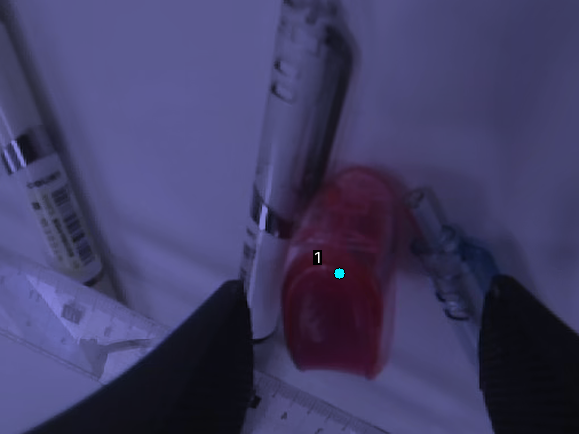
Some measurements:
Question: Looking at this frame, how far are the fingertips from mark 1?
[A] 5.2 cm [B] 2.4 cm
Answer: [B]

